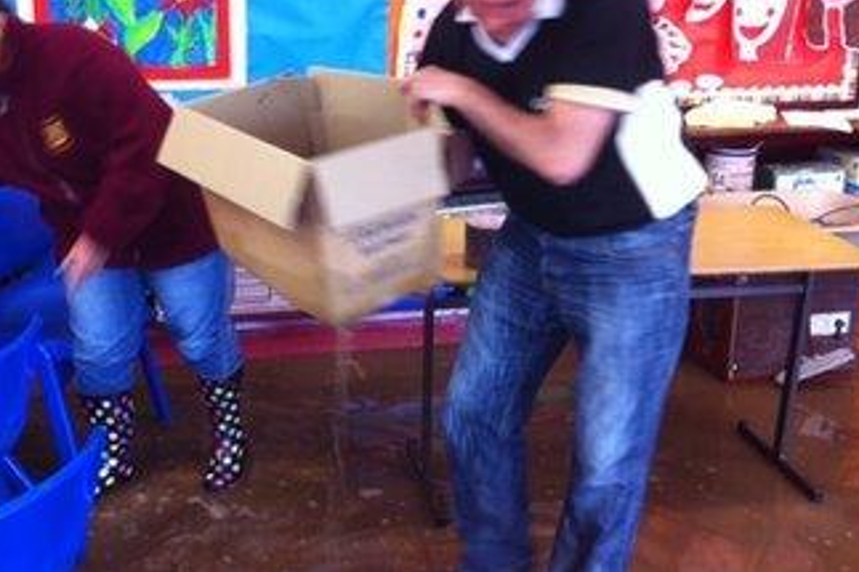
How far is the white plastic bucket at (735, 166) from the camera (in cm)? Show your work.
Endpoints: (704, 163), (758, 163)
True span ≈ 18.1 cm
Span in the image = 758 - 704 = 54 px
Focal length ≈ 1170 px
Distance from the camera = focal length * true span / span in the image = 1170 * 18.1 / 54 = 392.2 cm
